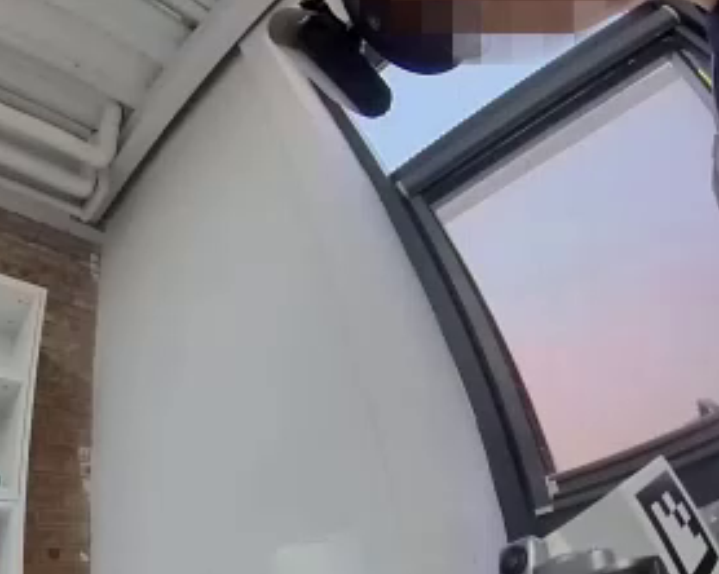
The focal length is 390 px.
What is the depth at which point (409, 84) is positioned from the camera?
53.30 inches

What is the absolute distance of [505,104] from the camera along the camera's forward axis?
3.523ft

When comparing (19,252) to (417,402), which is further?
(19,252)

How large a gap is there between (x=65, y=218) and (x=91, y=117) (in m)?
0.501

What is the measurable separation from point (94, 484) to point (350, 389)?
991 mm

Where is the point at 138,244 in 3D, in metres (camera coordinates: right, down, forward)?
(-0.833, -0.205, 1.377)

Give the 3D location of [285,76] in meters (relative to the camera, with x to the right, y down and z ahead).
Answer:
(-0.178, -0.632, 1.149)

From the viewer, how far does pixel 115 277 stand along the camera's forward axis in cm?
140.9

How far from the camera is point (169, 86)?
1.423 meters

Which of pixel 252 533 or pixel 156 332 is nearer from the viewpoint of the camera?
pixel 252 533

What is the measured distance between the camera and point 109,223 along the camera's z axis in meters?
1.656

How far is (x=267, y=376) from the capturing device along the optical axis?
79.7cm

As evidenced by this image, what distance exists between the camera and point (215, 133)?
1357 millimetres

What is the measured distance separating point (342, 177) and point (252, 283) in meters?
0.321

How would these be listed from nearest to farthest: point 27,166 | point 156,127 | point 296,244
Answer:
point 296,244 → point 27,166 → point 156,127

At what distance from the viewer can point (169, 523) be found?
74.4 centimetres

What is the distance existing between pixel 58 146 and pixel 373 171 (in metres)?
1.132

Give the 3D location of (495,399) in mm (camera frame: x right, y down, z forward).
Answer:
(276, 208, 789)

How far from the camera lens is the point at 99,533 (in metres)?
0.846

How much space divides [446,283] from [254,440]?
0.547 m

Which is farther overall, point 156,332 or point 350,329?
point 156,332

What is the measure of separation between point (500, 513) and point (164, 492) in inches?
30.28

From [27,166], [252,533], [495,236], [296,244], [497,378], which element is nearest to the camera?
[252,533]
